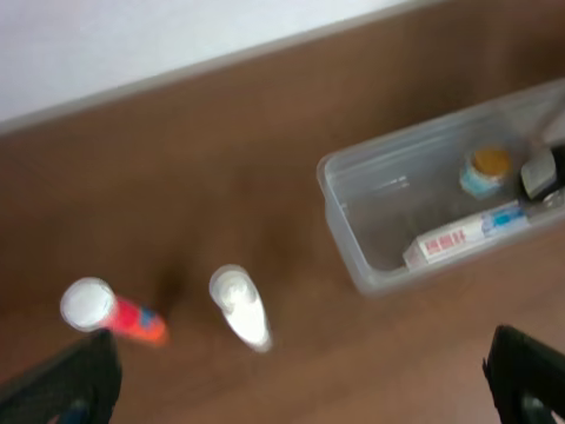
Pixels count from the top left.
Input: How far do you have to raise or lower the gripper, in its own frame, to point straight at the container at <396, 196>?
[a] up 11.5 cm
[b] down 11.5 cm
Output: b
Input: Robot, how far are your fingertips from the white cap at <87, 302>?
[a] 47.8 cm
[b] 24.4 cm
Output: b
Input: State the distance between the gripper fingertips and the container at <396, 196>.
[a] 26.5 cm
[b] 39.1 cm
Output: b
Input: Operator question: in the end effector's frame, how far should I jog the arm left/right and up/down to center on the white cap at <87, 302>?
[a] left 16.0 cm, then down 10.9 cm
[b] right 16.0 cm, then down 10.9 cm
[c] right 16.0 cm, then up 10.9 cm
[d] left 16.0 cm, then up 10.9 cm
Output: a
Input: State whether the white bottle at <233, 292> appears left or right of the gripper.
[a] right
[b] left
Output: b
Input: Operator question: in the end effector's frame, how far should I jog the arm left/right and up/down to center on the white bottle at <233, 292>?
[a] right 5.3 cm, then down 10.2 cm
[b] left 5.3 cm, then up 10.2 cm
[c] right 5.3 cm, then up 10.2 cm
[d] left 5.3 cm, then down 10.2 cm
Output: d
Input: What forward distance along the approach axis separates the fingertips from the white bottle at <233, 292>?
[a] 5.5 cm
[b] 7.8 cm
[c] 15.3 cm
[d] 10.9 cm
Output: c
